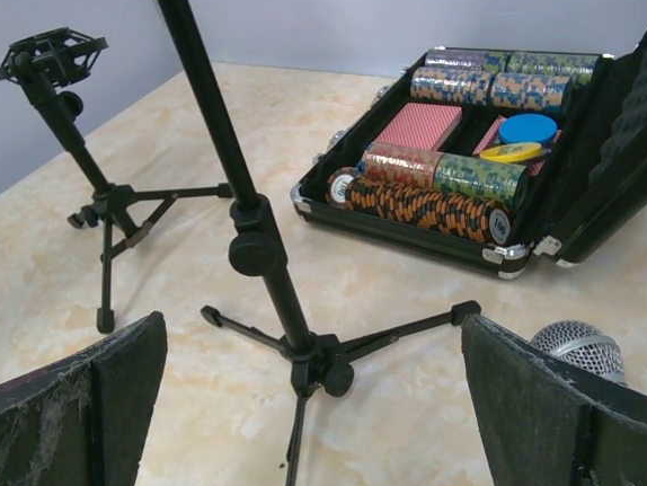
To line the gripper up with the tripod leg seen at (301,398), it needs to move 1.2cm to the left.
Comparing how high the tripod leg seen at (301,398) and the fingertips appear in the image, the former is lower.
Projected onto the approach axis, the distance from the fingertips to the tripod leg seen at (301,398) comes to 4.8cm.
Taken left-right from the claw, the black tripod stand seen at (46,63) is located 21.2cm to the left.
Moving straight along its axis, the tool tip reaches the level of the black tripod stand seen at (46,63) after 27.6cm.
